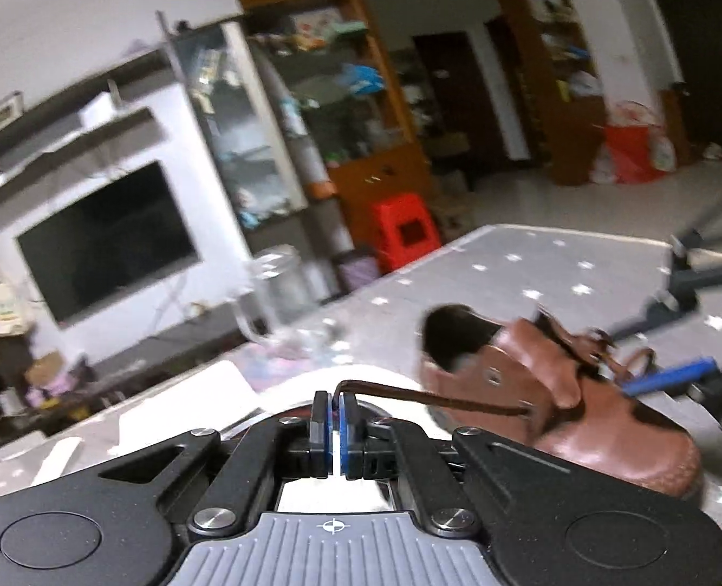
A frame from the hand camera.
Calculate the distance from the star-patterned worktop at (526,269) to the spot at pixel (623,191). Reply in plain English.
~10.3 feet
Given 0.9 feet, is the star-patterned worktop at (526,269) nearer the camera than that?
Nope.
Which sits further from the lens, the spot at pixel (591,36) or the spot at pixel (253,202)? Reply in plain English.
The farther one is the spot at pixel (591,36).
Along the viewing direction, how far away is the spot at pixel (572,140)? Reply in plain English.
I'd say 10.4 feet.
